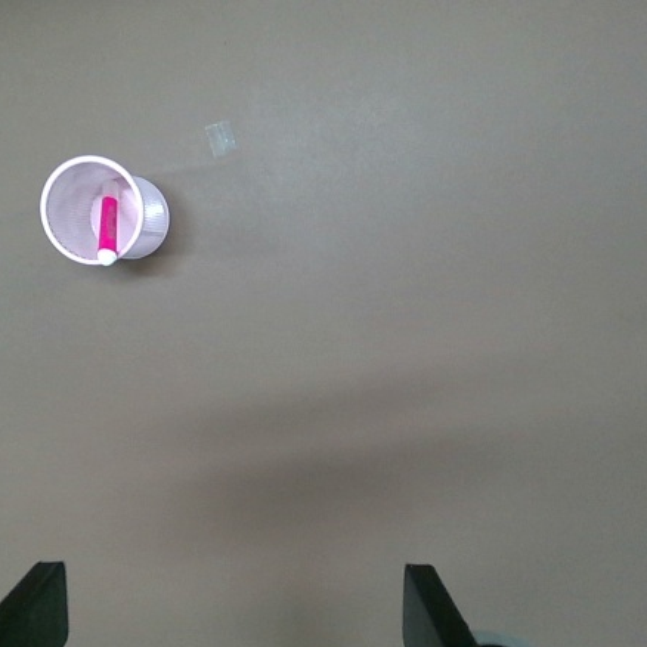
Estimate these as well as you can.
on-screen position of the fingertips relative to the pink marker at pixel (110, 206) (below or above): Below.
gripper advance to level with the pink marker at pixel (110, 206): 38.3 centimetres.
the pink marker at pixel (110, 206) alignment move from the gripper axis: Left 14.2 centimetres, then up 17.3 centimetres.
